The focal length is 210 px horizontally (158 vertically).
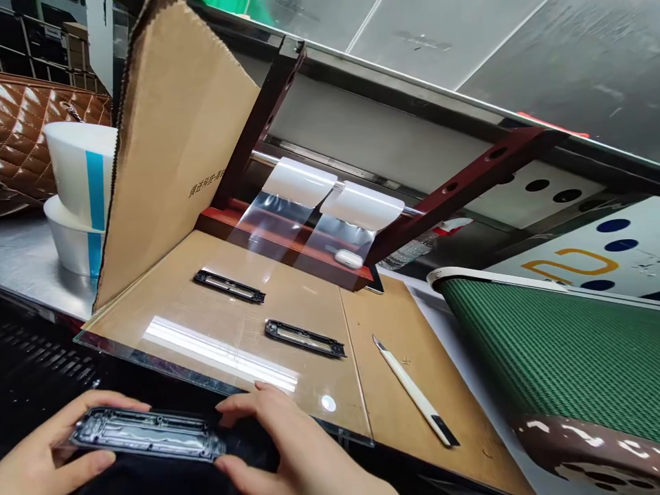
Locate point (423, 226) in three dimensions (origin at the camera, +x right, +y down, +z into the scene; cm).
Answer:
(15.4, -5.1, 49.6)

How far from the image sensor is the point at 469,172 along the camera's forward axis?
18.07 inches

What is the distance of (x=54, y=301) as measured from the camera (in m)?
0.149

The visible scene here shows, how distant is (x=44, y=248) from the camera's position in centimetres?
17.6

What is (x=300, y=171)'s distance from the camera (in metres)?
0.386

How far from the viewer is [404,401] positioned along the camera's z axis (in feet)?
1.175

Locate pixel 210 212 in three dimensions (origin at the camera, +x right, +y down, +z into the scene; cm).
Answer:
(-23.8, -10.0, 39.7)

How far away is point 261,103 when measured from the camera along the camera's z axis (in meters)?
0.311

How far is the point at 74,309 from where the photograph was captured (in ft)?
0.519

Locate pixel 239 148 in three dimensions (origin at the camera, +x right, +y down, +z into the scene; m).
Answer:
(-0.150, -0.235, 0.350)

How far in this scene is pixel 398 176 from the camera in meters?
0.609

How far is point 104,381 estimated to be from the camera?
342 millimetres
